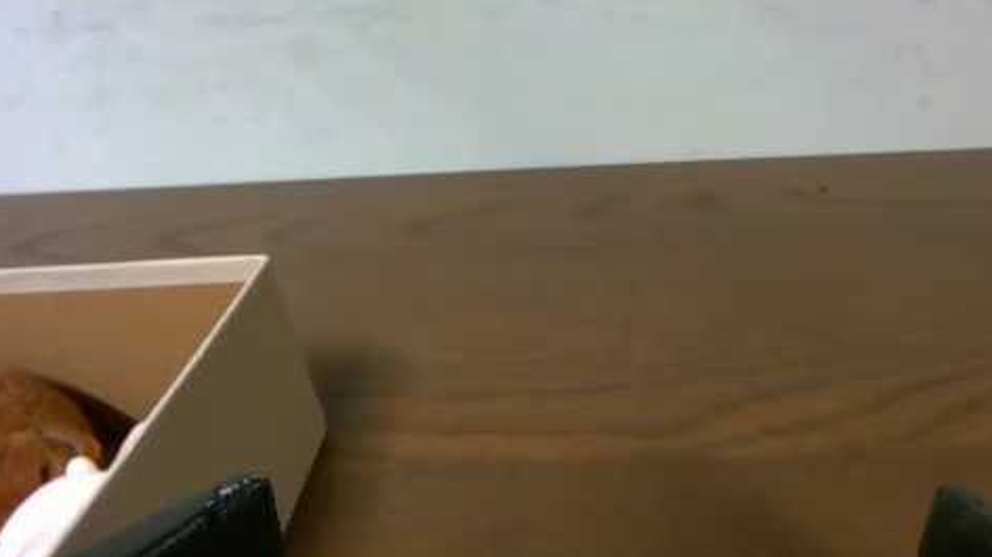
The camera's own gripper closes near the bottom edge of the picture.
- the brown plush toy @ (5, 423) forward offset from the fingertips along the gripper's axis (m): 0.142
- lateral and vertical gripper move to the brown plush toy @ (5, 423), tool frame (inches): 9.0 to the left and 3.4 down
